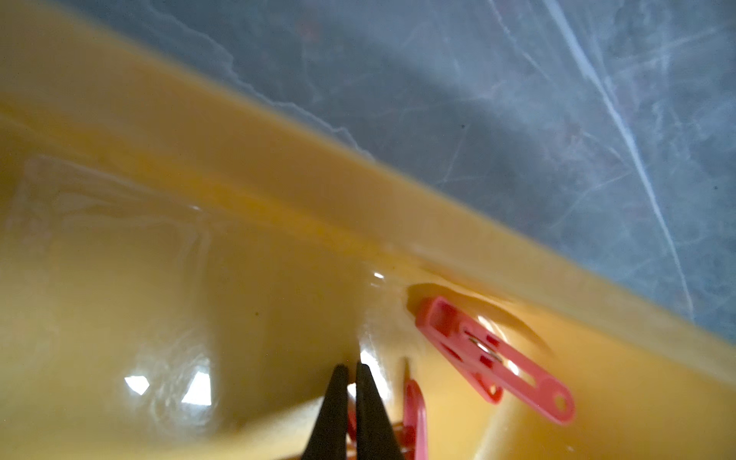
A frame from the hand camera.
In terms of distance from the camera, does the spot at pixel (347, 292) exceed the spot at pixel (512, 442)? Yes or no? No.
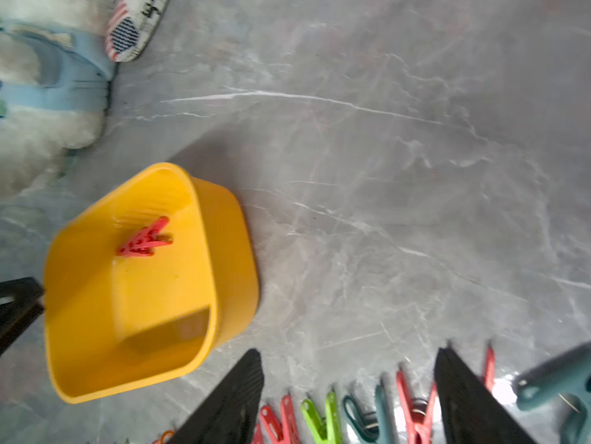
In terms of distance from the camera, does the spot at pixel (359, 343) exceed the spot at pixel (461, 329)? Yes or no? Yes.
